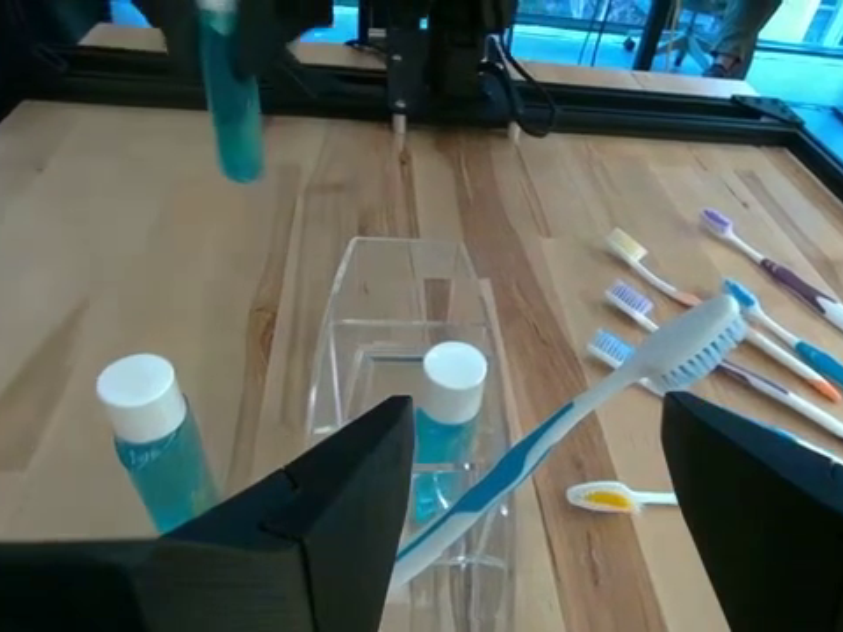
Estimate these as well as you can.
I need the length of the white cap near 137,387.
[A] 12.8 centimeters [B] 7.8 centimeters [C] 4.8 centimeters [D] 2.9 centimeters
[D] 2.9 centimeters

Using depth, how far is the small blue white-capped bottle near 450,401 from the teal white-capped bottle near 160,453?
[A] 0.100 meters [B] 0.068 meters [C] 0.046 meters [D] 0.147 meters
[A] 0.100 meters

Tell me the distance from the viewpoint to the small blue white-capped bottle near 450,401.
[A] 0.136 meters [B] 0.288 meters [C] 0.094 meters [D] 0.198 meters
[D] 0.198 meters

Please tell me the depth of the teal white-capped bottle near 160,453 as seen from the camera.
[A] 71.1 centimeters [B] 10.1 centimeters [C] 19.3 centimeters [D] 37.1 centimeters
[C] 19.3 centimeters

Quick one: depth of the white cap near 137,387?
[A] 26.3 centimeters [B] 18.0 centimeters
[B] 18.0 centimeters

